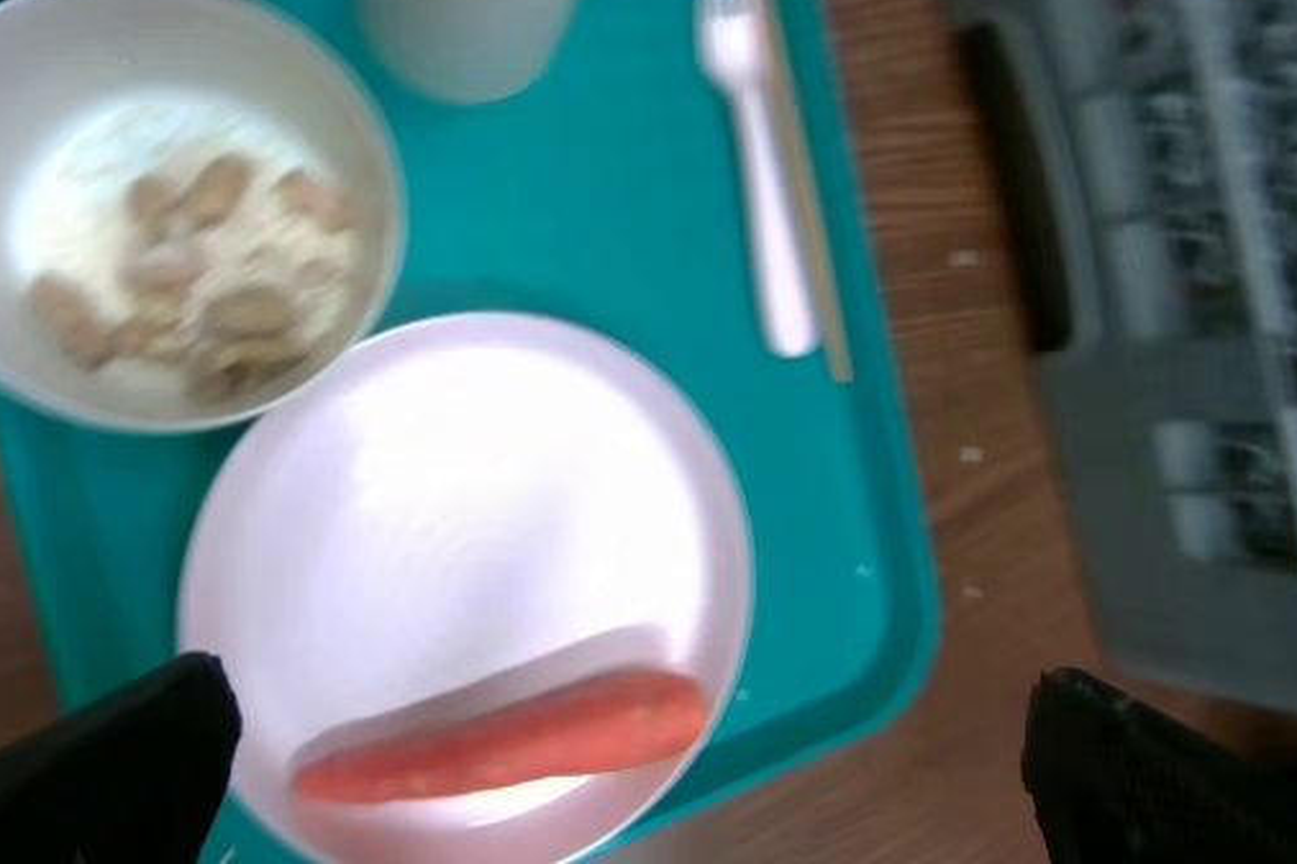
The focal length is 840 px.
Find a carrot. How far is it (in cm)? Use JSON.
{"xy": [621, 721], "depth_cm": 27.9}
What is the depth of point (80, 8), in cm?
21.0
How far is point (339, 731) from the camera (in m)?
0.271
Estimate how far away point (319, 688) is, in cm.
26.9
